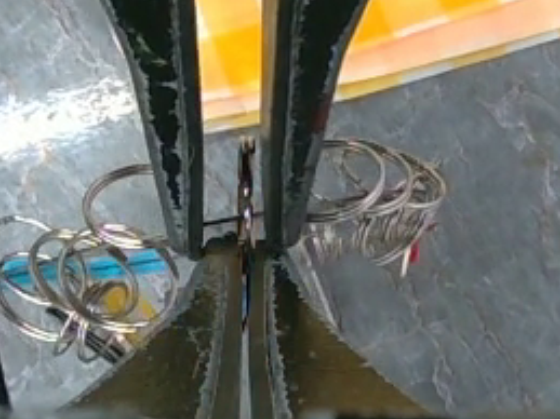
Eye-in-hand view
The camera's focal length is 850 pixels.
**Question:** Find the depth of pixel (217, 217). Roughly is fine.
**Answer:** 37 cm.

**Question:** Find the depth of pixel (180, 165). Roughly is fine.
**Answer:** 12 cm.

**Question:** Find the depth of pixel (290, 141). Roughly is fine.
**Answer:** 12 cm.

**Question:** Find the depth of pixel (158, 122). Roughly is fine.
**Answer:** 12 cm.

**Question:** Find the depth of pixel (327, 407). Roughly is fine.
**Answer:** 8 cm.

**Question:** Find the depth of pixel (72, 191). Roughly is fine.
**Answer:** 37 cm.

